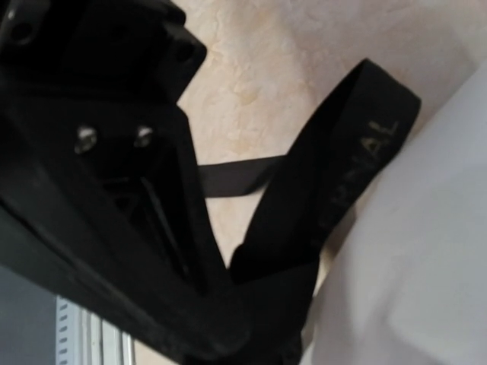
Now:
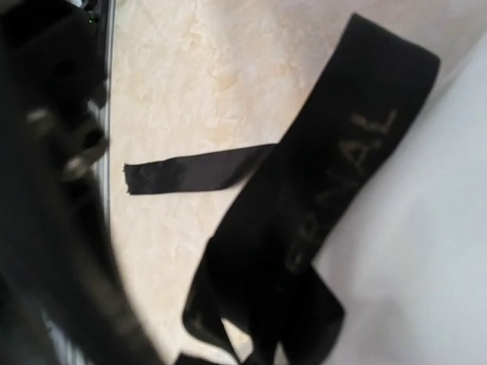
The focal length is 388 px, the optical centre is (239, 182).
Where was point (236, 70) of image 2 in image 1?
[257, 87]
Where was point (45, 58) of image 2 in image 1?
moved
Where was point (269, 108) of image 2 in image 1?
[289, 122]
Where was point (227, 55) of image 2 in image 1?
[249, 73]
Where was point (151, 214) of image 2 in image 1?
hidden
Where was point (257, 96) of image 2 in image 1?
[277, 112]
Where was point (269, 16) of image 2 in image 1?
[289, 39]
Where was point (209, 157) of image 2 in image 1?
[231, 166]
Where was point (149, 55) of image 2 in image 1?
hidden
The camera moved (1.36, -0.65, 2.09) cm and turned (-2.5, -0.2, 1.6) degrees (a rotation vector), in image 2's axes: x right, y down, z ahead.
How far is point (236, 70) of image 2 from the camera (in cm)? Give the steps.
Same point in image 1: (257, 87)
Lens distortion: small
Without the rotation = (257, 87) rotated by (2.5, 0.2, -1.6) degrees = (256, 68)
Shift in x = 256 - 236 = 20 px
Pixels from centre = 256 - 239 = 17 px
Depth = (focal length × move right - pixels from centre × move ahead) / shift = (388 × 1.36 - 17 × 2.09) / 20 = (527.68 - 35.53) / 20 = 492.15 / 20 = 24.6 cm
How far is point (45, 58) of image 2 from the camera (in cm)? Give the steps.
Same point in image 1: it moved, so can't triangulate
Depth by eye ≈ 8.9 cm
